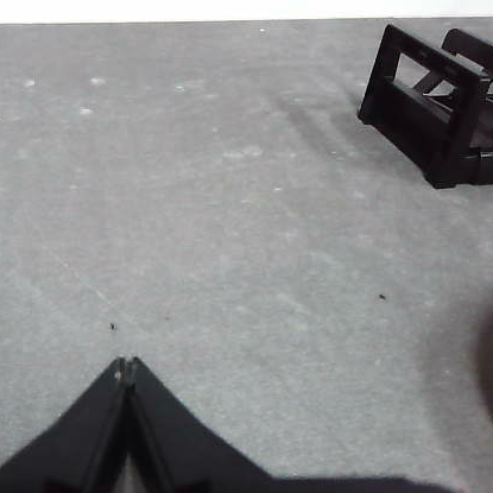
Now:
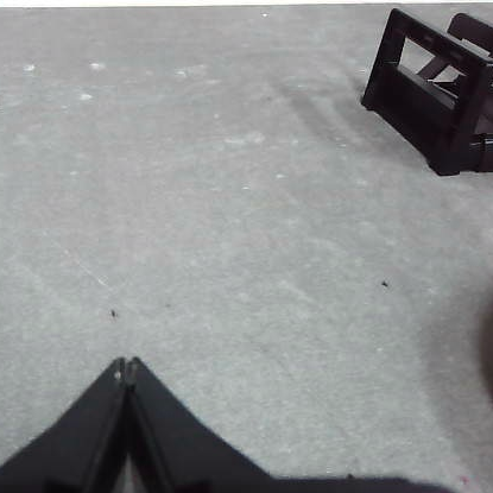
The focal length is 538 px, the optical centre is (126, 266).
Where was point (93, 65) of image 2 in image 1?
[92, 81]
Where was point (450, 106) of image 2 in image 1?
[445, 120]
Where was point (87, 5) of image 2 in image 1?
[86, 21]
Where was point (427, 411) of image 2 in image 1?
[425, 423]
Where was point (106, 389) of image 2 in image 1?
on the gripper
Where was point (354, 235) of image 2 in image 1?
[351, 248]
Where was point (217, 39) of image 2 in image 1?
[215, 54]
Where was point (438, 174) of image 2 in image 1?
[435, 187]
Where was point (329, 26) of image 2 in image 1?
[326, 41]
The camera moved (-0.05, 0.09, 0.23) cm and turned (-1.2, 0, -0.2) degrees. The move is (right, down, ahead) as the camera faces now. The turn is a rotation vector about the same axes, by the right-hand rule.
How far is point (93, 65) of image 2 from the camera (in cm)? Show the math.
Same point in image 1: (92, 81)
Lens distortion: small
Corrected for the turn = (92, 81) rotated by (1.2, 0, 0.2) degrees = (92, 68)
Parallax in y = 68 − 65 = 3 px, too small to triangulate
Depth by eye ≈ 50.7 cm
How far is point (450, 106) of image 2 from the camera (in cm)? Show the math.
Same point in image 1: (445, 120)
Lens distortion: small
Corrected for the turn = (445, 120) rotated by (1.2, 0, 0.2) degrees = (447, 109)
Parallax in x = 447 − 450 = -3 px, too small to triangulate
Depth by eye ≈ 36.4 cm
